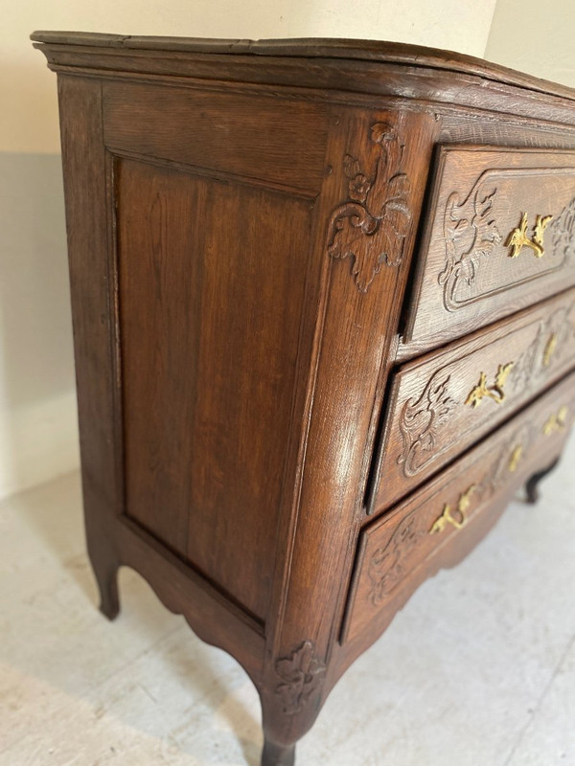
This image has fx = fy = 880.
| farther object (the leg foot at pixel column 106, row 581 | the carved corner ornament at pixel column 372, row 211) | the leg foot |
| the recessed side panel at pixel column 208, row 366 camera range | 113 centimetres |
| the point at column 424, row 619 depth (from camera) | 161 centimetres |
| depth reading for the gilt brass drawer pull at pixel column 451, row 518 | 135 centimetres |
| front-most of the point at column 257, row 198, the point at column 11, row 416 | the point at column 257, row 198 |
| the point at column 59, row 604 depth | 152 centimetres |
